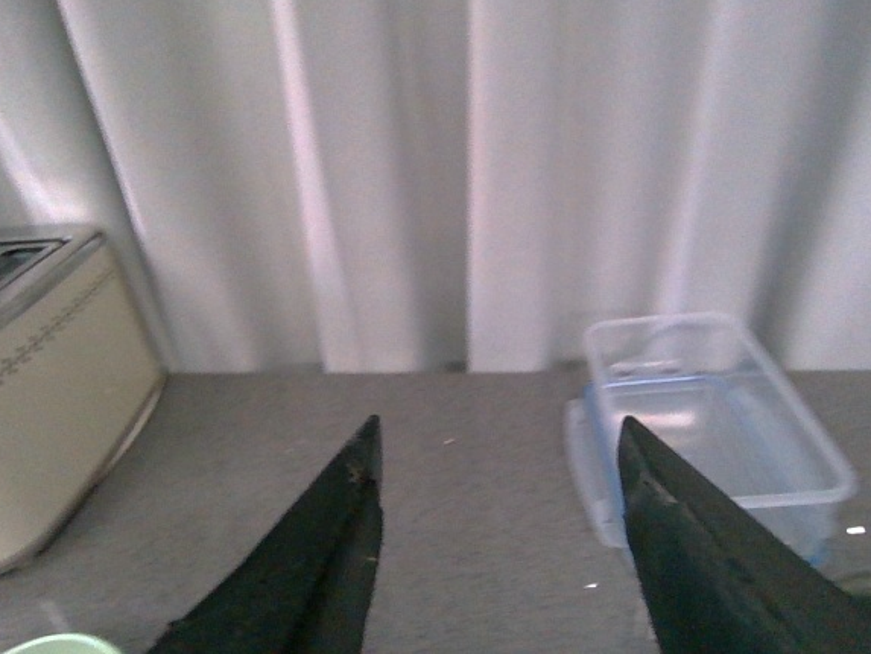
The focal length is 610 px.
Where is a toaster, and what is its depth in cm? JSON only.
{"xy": [58, 373], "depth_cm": 44.2}
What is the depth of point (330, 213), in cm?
50.8
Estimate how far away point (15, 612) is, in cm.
40.1
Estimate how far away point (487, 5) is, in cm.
41.4
